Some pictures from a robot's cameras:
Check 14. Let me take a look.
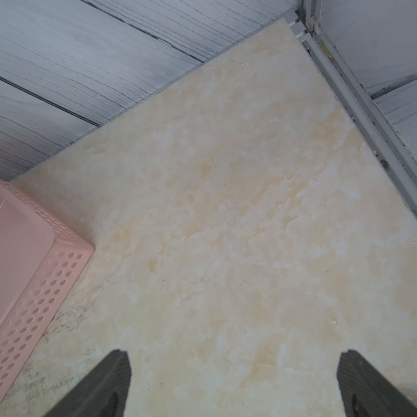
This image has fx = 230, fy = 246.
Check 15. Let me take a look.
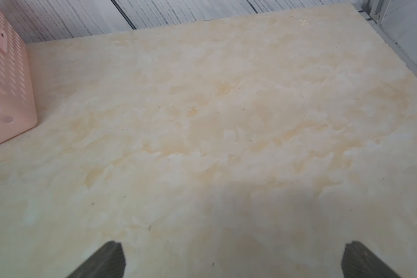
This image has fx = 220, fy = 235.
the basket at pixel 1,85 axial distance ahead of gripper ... 0.145 m
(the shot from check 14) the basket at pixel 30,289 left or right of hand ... left
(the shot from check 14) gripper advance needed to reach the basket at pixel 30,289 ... 0.175 m
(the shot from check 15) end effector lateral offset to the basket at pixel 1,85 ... 0.244 m left
